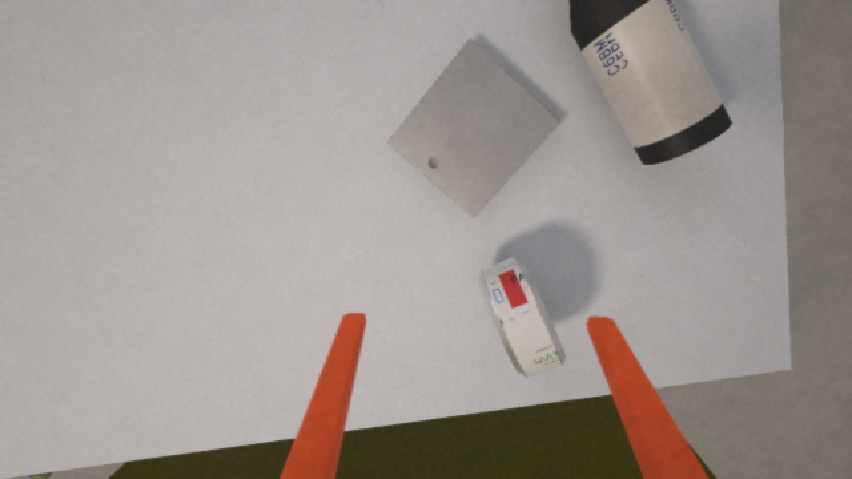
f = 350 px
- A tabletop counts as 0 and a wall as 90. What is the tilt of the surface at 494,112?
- 0 degrees
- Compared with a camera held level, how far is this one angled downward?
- 76 degrees
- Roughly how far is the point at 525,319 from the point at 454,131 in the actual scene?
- 15 cm
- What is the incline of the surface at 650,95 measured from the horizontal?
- 35 degrees
